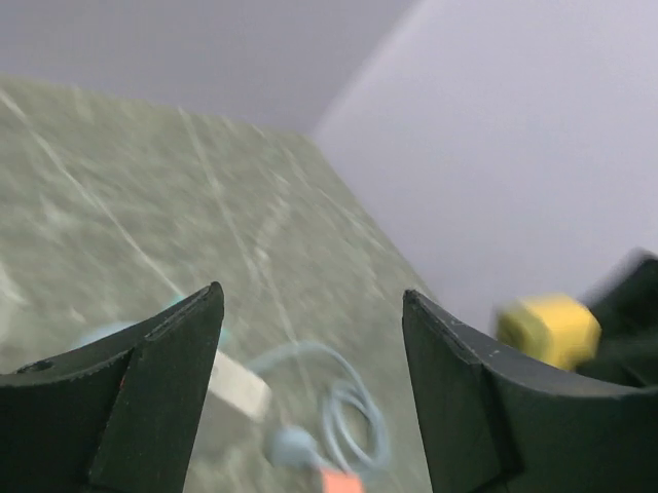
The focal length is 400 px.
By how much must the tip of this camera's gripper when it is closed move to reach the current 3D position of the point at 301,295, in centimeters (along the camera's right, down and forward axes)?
(-2.6, 4.0, 35.2)

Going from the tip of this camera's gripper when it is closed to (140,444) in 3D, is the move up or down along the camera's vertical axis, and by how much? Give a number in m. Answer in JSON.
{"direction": "down", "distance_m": 0.023}

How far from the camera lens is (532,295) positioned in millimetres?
707

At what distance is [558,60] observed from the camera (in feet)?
2.11

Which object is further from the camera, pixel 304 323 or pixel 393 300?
pixel 393 300

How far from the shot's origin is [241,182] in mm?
581

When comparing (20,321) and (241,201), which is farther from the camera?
(241,201)

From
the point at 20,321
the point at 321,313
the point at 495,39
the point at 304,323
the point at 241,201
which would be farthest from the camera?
the point at 495,39

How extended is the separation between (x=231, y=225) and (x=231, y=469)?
28.2cm

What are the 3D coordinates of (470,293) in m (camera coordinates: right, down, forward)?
(0.271, 0.084, 0.762)

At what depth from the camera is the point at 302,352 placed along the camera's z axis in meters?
0.44

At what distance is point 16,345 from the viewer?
0.26 m

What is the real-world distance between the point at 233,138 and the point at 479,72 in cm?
44.6

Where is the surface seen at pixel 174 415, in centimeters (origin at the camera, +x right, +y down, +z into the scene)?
(-3.9, 4.3, 10.2)

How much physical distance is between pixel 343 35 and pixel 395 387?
0.58 metres

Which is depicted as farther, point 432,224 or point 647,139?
point 432,224

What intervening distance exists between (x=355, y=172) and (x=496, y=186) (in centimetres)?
28.6

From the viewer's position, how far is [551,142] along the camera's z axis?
664 mm

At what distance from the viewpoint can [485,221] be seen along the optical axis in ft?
2.40

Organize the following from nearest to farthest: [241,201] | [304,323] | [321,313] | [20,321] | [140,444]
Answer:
[140,444]
[20,321]
[304,323]
[321,313]
[241,201]

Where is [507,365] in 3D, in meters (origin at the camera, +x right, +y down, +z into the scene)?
(0.037, 0.024, 0.081)

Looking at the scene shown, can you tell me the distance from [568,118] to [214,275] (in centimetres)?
60.7

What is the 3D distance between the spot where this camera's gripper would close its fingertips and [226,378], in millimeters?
132

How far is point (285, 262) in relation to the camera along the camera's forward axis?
523 mm

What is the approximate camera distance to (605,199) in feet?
2.08

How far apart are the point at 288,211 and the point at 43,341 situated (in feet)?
1.27

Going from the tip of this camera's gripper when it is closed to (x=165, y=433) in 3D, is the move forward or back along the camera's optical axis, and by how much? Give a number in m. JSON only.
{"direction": "back", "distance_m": 0.053}
